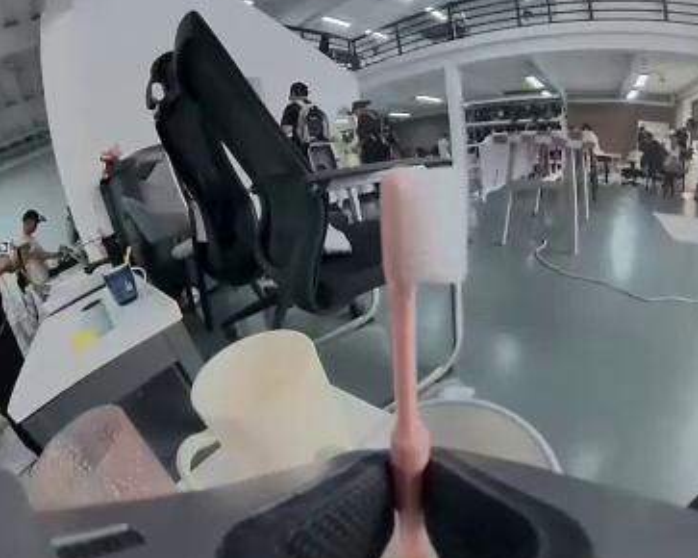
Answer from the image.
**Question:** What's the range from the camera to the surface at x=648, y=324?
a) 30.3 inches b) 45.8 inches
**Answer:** a

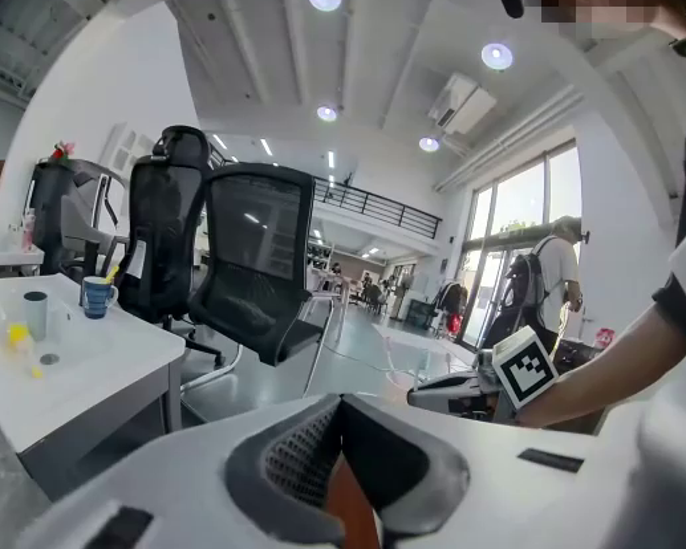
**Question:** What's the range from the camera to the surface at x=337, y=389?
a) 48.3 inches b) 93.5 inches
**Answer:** a

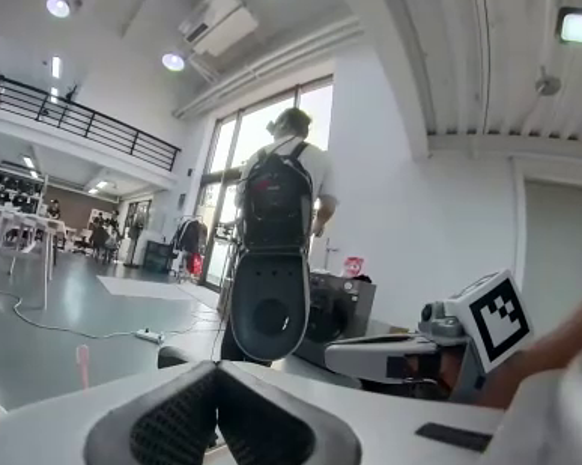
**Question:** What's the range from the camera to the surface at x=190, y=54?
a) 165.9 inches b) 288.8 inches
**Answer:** a

